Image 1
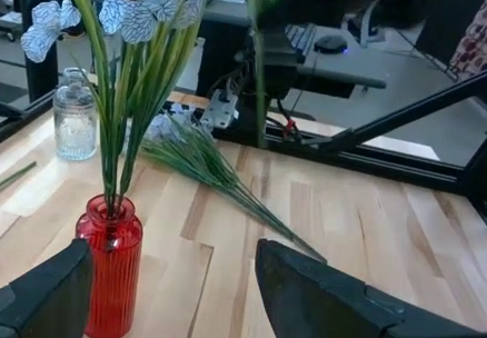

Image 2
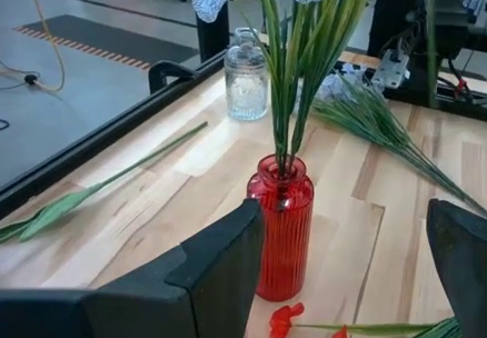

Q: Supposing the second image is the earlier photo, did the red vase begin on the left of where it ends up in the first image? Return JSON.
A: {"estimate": "no"}
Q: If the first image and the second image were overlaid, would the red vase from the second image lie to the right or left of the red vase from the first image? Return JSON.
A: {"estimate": "right"}
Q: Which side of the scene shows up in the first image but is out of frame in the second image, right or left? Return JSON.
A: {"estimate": "right"}
